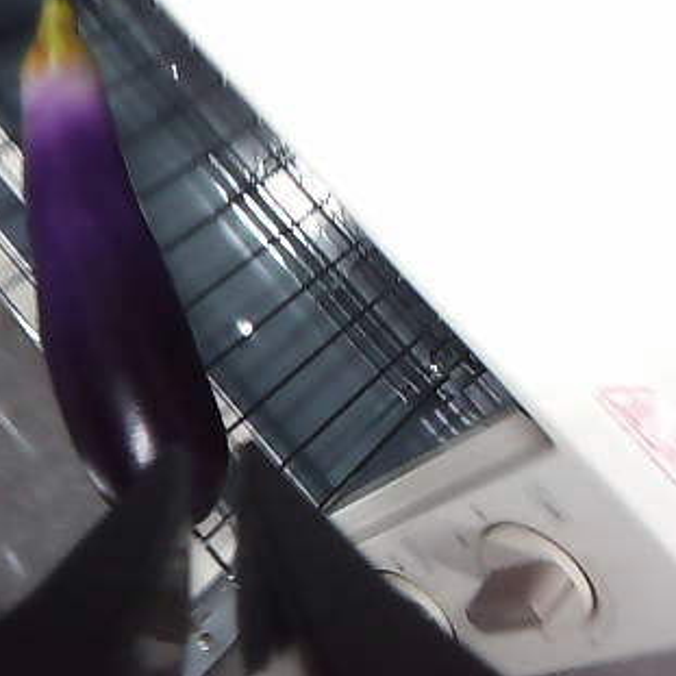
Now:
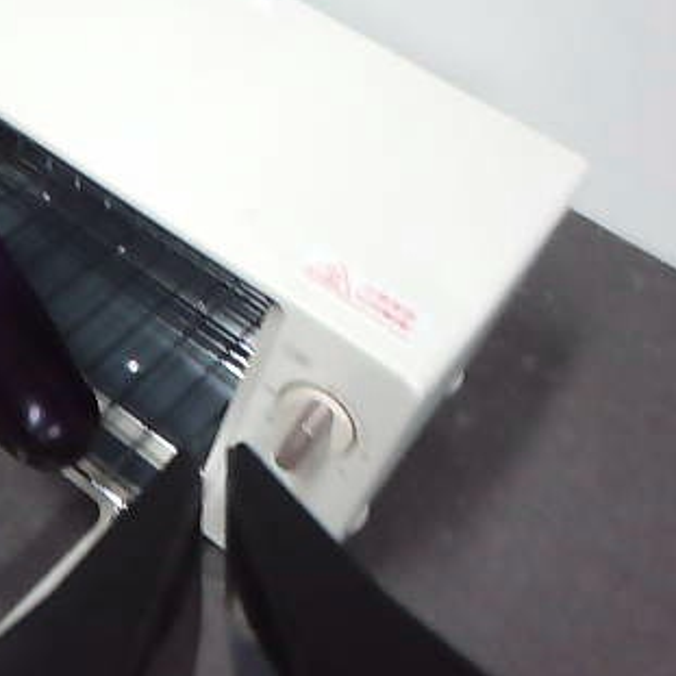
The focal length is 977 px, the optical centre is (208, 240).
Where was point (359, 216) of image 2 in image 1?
[671, 299]
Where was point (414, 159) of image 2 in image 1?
out of view
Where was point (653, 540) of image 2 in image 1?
out of view
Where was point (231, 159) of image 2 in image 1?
[502, 172]
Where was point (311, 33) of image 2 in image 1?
out of view
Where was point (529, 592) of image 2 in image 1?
out of view
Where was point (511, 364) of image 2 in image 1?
out of view
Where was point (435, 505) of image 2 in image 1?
hidden
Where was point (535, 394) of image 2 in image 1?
out of view
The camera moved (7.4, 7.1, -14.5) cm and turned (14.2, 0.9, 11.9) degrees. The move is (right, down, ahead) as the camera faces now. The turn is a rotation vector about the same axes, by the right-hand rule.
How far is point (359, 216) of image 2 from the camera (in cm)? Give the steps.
Same point in image 1: (671, 299)
Lens distortion: small
Without the rotation = (671, 299) rotated by (-14.2, -0.9, -11.9) degrees = (696, 447)
Disparity in x = 696 - 359 = 337 px
Pixels from centre = 696 - 208 = 488 px
Depth = (focal length × move right - pixels from centre × move ahead) / disparity = (977 × 7.4 - 488 × (-14.5)) / 337 = (7229.8 - (-7076)) / 337 = 14305.8 / 337 = 42.5 cm
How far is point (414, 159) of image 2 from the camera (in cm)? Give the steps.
Same point in image 1: out of view, so can't triangulate
Depth by eye ≈ 46.8 cm
